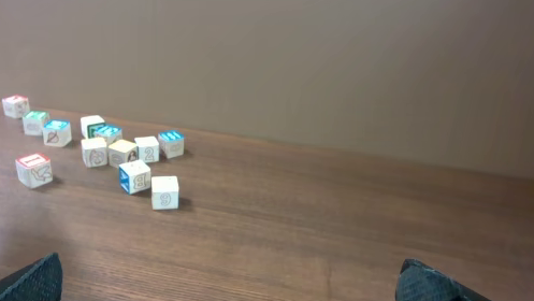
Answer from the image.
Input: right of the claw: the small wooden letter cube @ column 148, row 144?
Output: nope
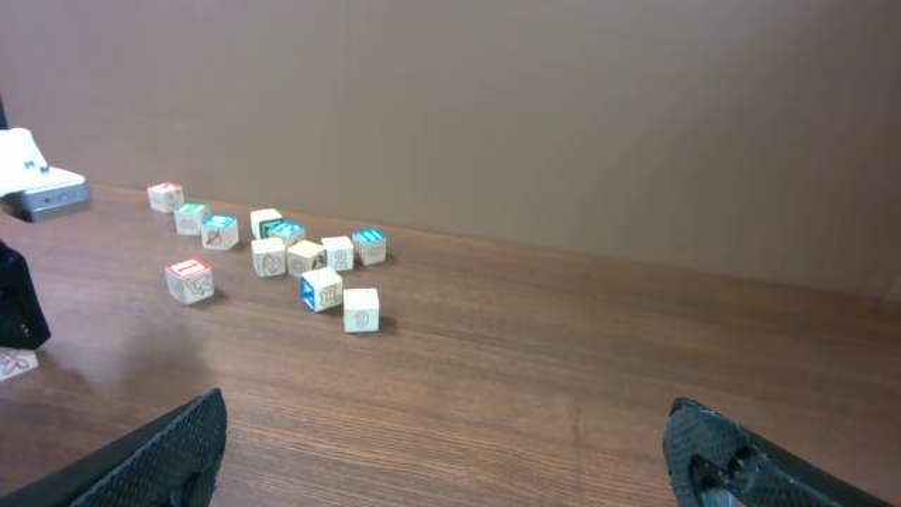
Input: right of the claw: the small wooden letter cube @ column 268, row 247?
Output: nope
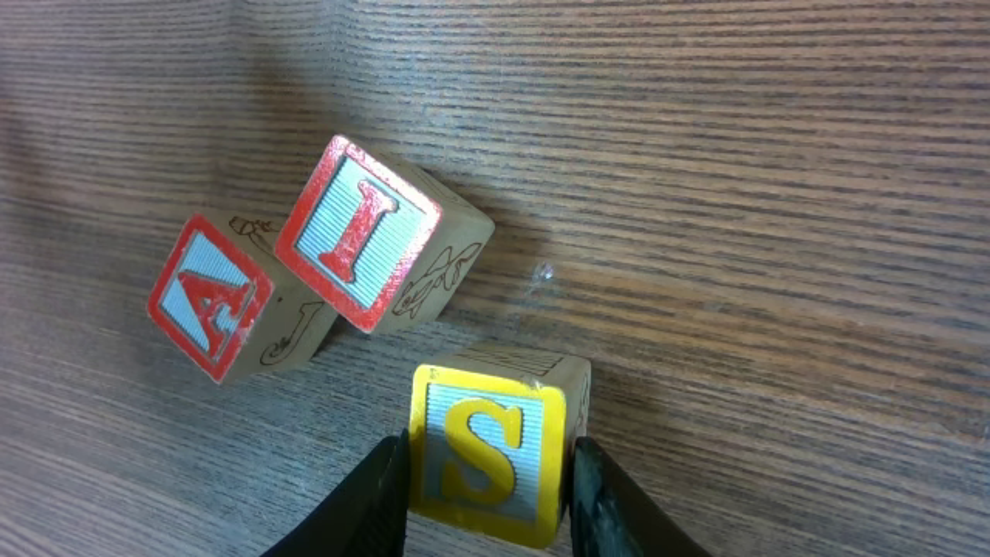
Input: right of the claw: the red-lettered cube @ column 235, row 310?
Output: nope
